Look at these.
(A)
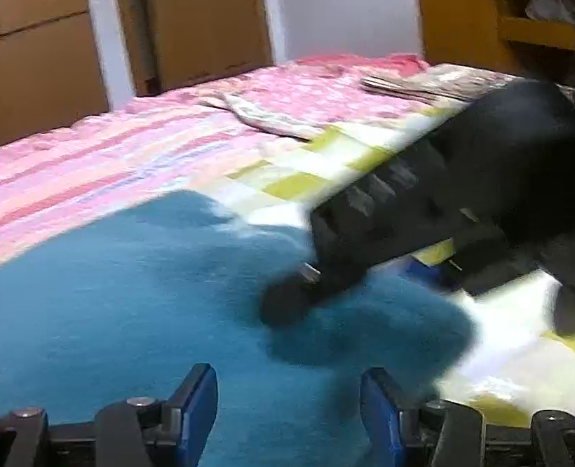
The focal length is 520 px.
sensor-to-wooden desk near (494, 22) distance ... 1.36 m
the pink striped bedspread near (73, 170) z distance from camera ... 0.76 m
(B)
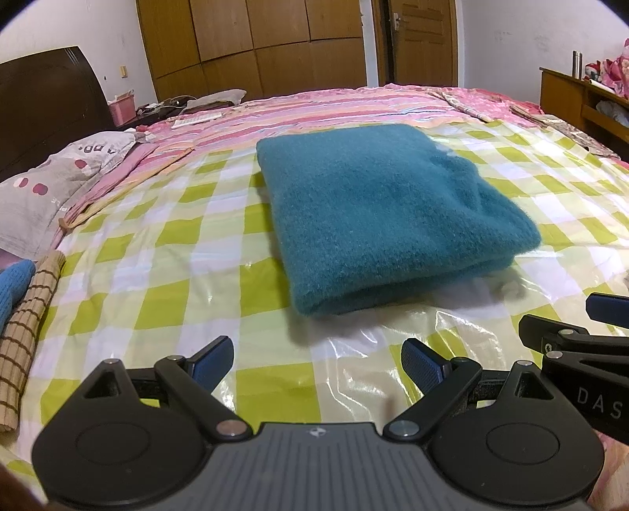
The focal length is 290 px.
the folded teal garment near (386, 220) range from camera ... 0.22 m
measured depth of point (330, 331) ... 0.21 m
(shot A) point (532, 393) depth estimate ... 0.25 m
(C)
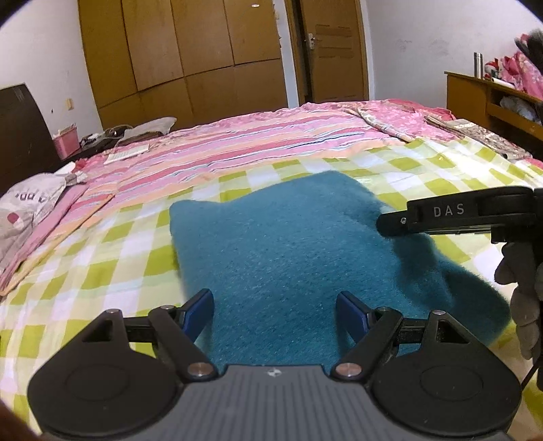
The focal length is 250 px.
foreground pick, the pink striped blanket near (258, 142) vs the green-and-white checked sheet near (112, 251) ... The green-and-white checked sheet
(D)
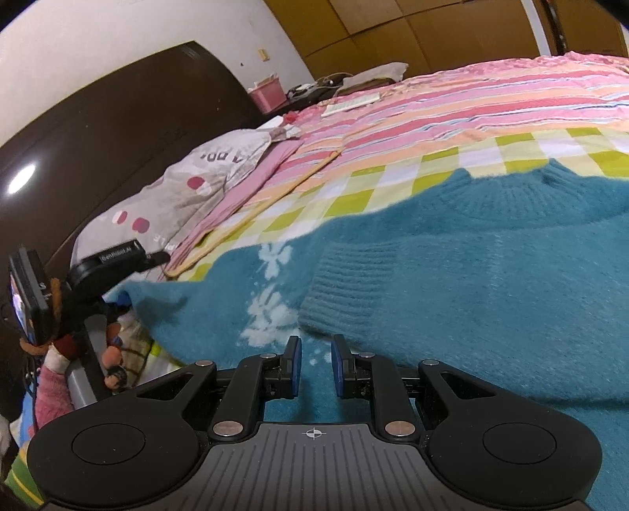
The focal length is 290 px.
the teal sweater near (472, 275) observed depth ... 0.16 m
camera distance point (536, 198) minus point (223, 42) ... -1.01 m
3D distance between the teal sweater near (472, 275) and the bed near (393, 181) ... 0.23 m
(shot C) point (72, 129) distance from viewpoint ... 1.03 m
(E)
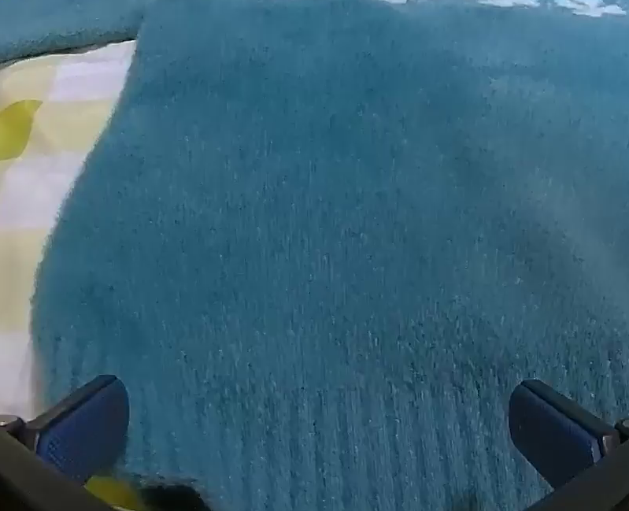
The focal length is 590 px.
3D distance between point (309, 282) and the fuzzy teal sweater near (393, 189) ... 0.06 m
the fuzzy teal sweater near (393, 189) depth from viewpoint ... 0.25 m
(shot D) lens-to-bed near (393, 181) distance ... 0.35 m
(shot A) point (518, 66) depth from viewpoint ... 1.38 m
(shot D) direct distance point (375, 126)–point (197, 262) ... 0.47 m
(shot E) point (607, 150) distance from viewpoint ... 0.26 m
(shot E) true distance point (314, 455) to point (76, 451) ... 0.08 m
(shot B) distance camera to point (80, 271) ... 0.31 m
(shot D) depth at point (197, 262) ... 0.46 m
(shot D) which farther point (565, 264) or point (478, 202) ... Point (478, 202)
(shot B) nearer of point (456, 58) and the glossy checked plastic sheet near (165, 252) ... The glossy checked plastic sheet near (165, 252)
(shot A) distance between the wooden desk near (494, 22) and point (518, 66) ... 0.15 m
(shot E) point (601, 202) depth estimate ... 0.24 m
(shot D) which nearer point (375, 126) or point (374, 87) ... Point (375, 126)
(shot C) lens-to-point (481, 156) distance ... 0.47 m
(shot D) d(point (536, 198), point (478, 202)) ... 0.05 m
